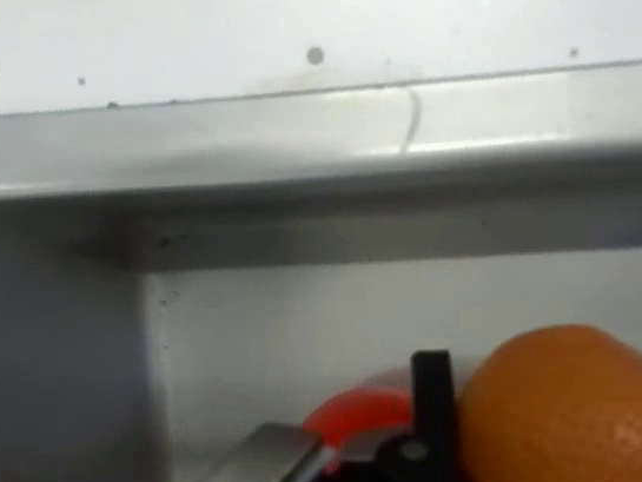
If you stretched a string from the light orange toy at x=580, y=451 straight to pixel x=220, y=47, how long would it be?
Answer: 9.1 centimeters
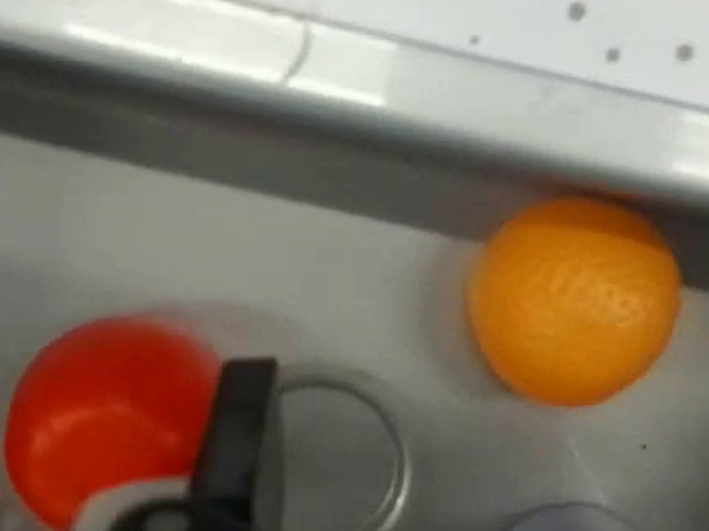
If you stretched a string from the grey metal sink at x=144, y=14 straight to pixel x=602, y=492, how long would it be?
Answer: 14.5 centimeters
